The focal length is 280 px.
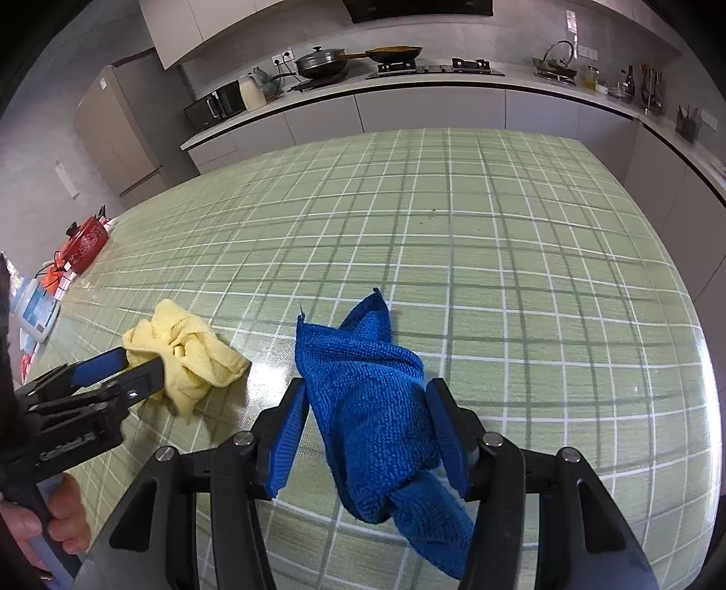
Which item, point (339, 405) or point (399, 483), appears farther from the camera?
point (339, 405)

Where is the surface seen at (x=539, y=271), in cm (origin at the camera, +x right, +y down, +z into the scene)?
(12.1, -2.9, 16.7)

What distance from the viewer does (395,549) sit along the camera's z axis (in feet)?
0.317

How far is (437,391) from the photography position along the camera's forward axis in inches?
4.03

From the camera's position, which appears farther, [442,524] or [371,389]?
[371,389]

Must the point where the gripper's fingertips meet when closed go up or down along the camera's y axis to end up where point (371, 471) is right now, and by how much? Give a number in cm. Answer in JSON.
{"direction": "down", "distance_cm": 2.1}

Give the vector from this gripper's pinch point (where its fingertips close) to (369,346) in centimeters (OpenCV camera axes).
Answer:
(0.0, -2.0, 0.5)

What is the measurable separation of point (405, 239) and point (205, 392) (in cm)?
18.5

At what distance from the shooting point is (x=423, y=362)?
151 mm

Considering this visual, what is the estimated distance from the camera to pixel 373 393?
0.112m

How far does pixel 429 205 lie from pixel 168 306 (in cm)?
23.5

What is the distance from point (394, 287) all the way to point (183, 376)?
0.498ft

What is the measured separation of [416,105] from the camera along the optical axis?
1.096 meters

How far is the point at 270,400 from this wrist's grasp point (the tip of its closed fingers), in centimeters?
6.7

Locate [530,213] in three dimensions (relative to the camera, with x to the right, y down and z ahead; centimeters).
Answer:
(14.4, -8.7, 20.2)

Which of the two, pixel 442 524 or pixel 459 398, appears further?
pixel 459 398

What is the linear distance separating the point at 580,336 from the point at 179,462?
0.669 ft

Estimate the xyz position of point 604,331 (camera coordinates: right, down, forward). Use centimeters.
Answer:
(15.3, 1.2, 13.1)

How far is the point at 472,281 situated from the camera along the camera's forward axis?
17.5cm

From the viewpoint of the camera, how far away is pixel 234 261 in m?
0.247

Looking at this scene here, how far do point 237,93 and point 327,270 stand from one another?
1922mm

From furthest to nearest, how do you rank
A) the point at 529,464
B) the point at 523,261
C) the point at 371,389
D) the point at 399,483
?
the point at 523,261
the point at 371,389
the point at 399,483
the point at 529,464

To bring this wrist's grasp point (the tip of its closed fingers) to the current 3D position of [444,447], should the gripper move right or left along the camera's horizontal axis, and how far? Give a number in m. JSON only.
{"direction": "right", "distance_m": 0.026}

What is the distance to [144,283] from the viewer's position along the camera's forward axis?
0.279 m

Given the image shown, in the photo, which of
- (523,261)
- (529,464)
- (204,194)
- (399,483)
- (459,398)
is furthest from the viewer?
(204,194)

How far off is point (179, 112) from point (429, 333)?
8.071 feet

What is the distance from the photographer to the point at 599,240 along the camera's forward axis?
0.559 ft
